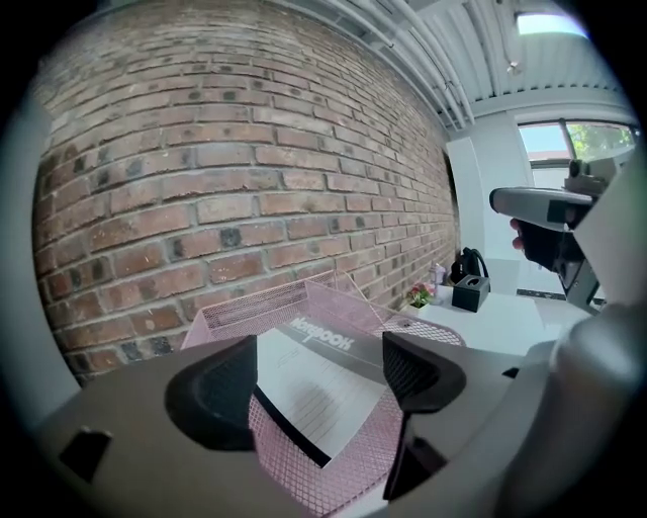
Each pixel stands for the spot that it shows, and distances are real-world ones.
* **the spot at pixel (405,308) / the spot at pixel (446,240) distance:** 89.1 cm
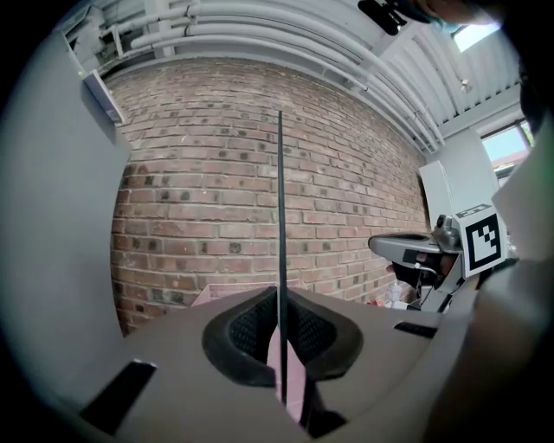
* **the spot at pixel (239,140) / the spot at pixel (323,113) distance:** 58.7 cm
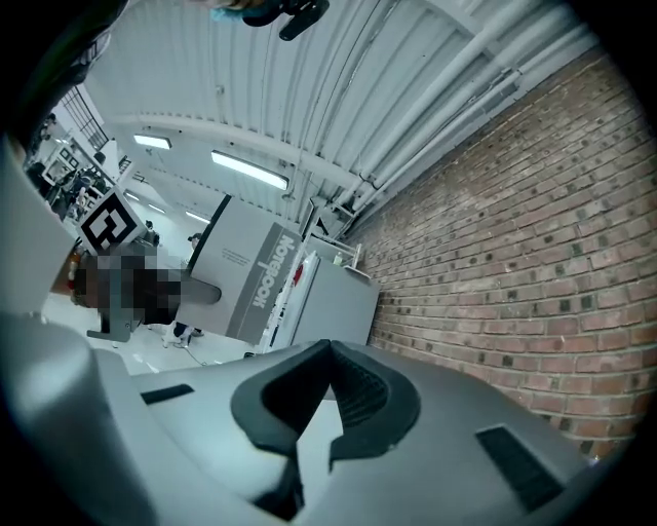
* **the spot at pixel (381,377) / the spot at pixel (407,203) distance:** 149.4 cm
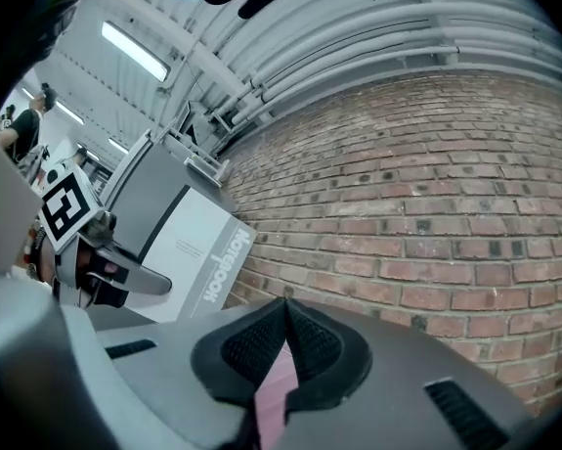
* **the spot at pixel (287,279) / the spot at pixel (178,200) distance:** 39.0 cm
